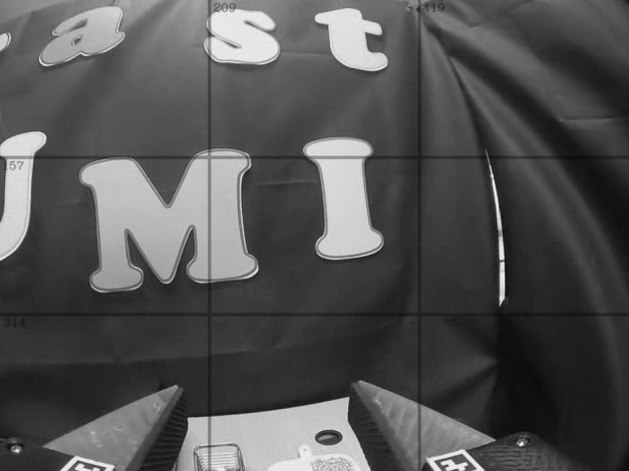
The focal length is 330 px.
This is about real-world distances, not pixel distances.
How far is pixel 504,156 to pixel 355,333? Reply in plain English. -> The 3D distance between pixel 504,156 and pixel 355,333 comes to 0.621 metres.
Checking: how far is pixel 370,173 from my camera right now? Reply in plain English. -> The range from the camera to pixel 370,173 is 0.739 metres.
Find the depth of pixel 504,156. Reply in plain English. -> The depth of pixel 504,156 is 0.692 metres.
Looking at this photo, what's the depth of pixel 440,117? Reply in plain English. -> Relative to the camera, pixel 440,117 sits at a depth of 0.776 metres.
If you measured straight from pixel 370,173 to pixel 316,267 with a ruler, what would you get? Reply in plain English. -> The estimated distance from pixel 316,267 to pixel 370,173 is 0.279 metres.
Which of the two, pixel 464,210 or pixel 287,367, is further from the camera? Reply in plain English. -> Of pixel 464,210 and pixel 287,367, the one sitting further away is pixel 464,210.
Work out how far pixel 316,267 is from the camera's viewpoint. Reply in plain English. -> The distance between the camera and pixel 316,267 comes out to 0.686 metres.
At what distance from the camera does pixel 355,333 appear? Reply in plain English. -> From the lens, pixel 355,333 is about 0.713 metres away.
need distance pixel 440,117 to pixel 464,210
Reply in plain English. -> The actual distance between pixel 440,117 and pixel 464,210 is close to 0.290 metres.
